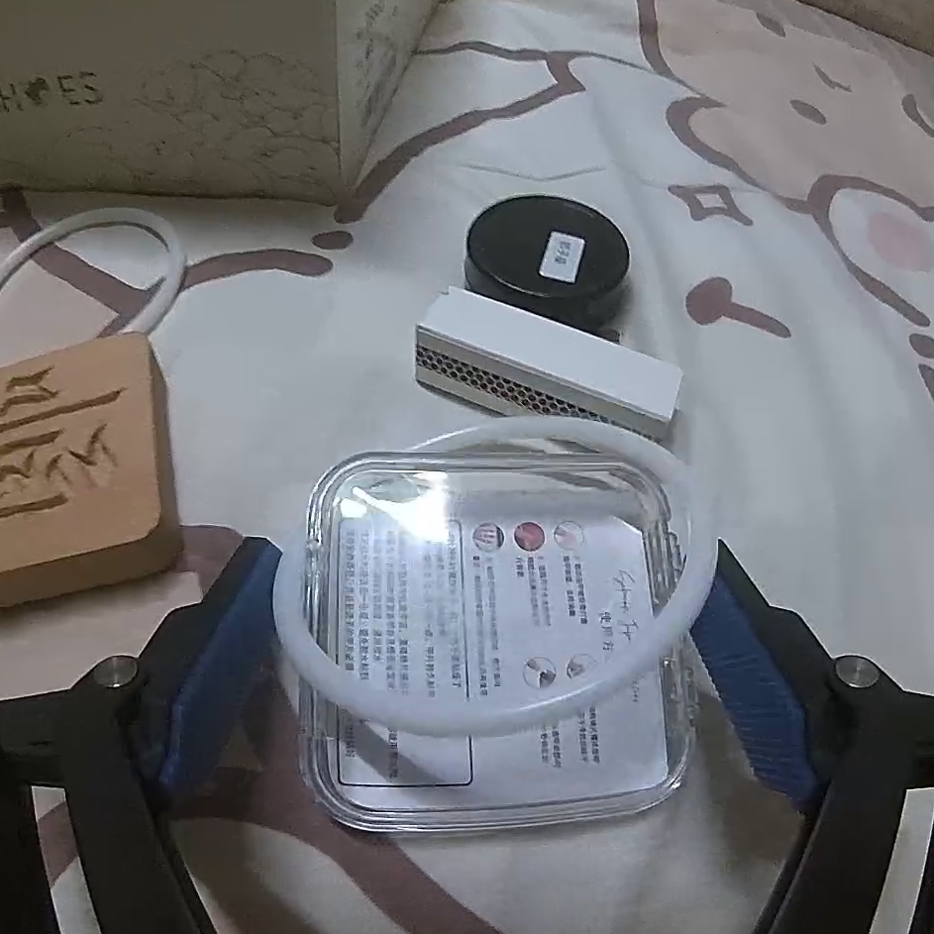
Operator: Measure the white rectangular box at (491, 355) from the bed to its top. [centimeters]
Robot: 1.7 centimetres.
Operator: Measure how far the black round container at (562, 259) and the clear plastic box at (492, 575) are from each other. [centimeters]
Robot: 9.2 centimetres.
